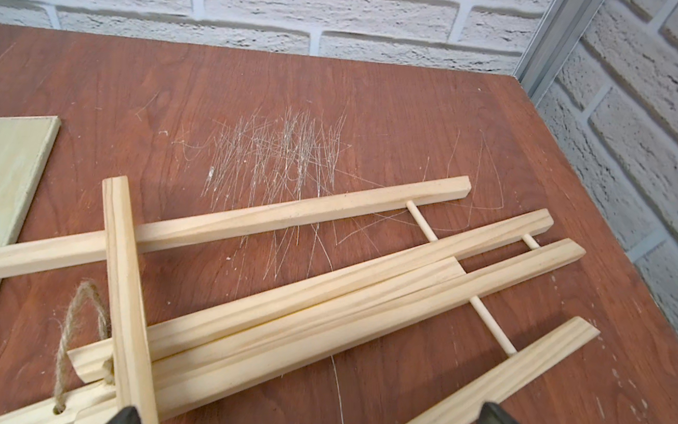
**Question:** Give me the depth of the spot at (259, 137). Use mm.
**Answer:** Close to 321 millimeters.

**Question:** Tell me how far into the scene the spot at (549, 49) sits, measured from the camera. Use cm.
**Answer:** The camera is 46.3 centimeters from the spot at (549, 49).

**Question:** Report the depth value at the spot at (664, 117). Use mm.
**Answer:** Estimated at 343 millimeters.

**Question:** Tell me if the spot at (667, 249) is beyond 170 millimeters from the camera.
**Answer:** yes

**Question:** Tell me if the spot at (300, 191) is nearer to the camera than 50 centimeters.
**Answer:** yes

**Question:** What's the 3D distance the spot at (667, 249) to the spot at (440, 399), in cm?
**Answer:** Close to 26.6 centimeters.

